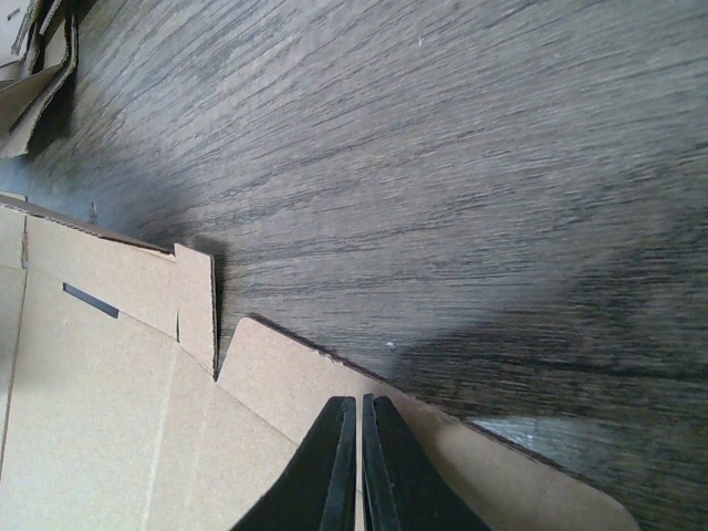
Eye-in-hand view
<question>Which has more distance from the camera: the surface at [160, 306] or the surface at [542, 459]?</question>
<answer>surface at [160, 306]</answer>
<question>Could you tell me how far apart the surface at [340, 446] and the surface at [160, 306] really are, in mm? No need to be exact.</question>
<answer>120</answer>
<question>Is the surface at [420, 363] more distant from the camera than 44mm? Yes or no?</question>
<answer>yes</answer>
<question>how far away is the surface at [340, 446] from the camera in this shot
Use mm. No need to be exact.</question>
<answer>71</answer>
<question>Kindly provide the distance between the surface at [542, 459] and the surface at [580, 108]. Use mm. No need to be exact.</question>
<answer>61</answer>
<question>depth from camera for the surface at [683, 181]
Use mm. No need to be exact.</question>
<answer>62</answer>
